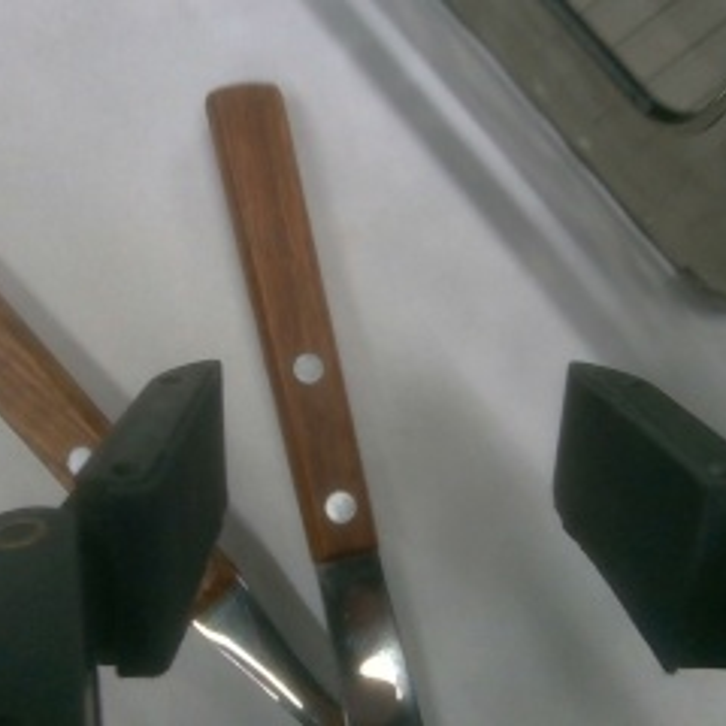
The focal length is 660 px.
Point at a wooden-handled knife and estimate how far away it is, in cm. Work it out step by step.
Position in the image: (297, 349)
Endpoints: (279, 415), (347, 400)
Span in pixels = √((347 - 279)² + (415 - 400)²) = 70 px
Physical span ≈ 1.4 cm
Distance from the camera = focal length × physical span / span in pixels = 660 × 1.4 / 70 = 13.2 cm
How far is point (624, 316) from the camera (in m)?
0.14
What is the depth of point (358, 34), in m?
0.15
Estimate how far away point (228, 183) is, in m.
0.14
